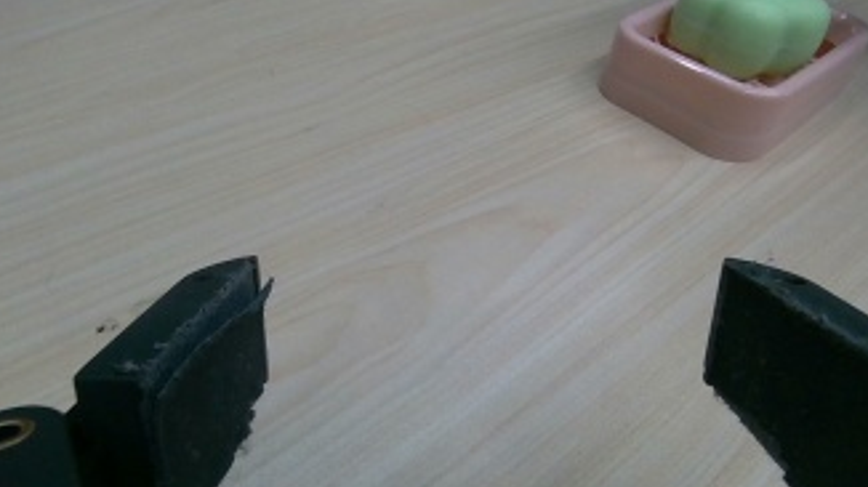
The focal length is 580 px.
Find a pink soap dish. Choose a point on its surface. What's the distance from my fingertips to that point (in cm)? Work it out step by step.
Where the fingertips would meet: pixel (486, 291), depth ≈ 11.4 cm
Pink soap dish: pixel (733, 118), depth ≈ 24.8 cm
Ahead = object depth − fingertip depth = 24.8 − 11.4 = 13.4 cm
Right of the fingertips ≈ 11.8 cm
Down from the fingertips ≈ -6.6 cm
Distance = √(ahead² + right² + down²) = √(13.4² + 11.8² + (-6.6)²) = 19.0 cm
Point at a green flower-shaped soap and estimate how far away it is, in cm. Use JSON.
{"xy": [749, 25], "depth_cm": 25.4}
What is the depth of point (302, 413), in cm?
16.9
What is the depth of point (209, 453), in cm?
7.5
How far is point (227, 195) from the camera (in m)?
0.227
